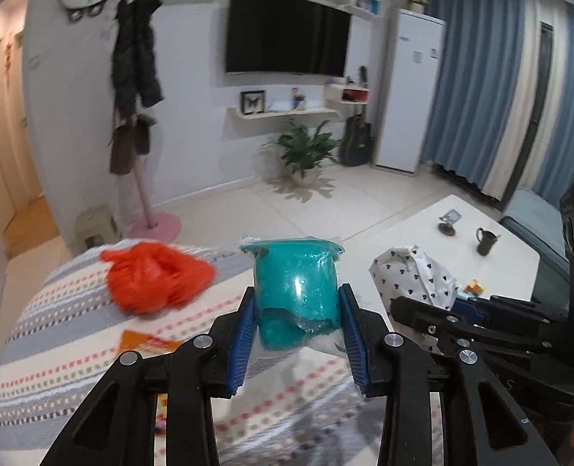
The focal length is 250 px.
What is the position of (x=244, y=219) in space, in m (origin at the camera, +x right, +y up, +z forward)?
(-0.282, 0.090, 1.664)

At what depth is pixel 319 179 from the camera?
7.089 ft

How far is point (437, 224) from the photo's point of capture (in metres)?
1.01

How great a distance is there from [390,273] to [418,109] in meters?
2.49

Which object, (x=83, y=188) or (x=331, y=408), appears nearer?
(x=331, y=408)

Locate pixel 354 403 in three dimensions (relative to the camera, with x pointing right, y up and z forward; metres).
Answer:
(0.063, -0.165, 0.199)

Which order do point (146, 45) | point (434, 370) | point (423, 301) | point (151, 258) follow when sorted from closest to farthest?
point (434, 370) → point (423, 301) → point (151, 258) → point (146, 45)

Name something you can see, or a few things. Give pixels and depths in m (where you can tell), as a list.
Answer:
- black mug [486, 241]: 0.828 m
- striped bedspread [93, 370]
- teal plastic packet [298, 287]: 0.108 m
- white low table [465, 238]: 0.947 m

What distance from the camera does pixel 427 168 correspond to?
252.3 cm

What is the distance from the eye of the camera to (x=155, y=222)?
4.916ft

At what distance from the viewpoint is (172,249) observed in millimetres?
266

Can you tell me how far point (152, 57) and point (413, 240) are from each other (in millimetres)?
1369

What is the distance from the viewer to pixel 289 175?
2144mm

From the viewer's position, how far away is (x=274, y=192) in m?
1.95

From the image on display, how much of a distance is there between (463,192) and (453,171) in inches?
11.33

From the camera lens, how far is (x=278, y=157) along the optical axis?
2.05m

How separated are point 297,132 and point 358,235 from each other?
88.2 centimetres

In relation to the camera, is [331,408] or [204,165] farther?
[204,165]
